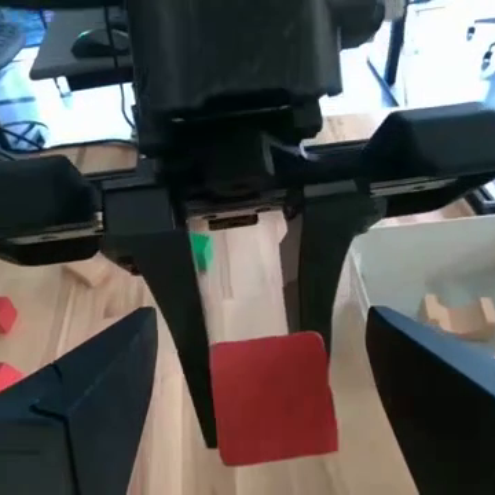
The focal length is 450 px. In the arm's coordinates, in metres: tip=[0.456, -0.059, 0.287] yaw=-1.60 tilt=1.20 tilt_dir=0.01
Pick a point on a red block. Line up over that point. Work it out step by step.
Red block: pixel (272, 392)
Where the gripper would land: (270, 374)
Error right in the image: about 0.001 m
Error up in the image: about -0.003 m
Image right, in the arm's axes = (cos(yaw), sin(yaw)) = (cos(-1.60), sin(-1.60)) = (-0.029, -1.000)
Image up, in the arm's axes = (-sin(yaw), cos(yaw)) = (1.000, -0.029)
Move = error right * image right + error up * image up = 0.001 * (-0.029, -1.000) + (-0.003) * (1.000, -0.029) = (-0.003, -0.001) m
Goal = tip + move = (0.456, -0.059) + (-0.003, -0.001) = (0.453, -0.060) m
Distance to move = sqrt((-0.003)^2 + (-0.001)^2) = 0.003 m
Lined up to begin with (within 0.02 m)? 0.003 < 0.02, so yes
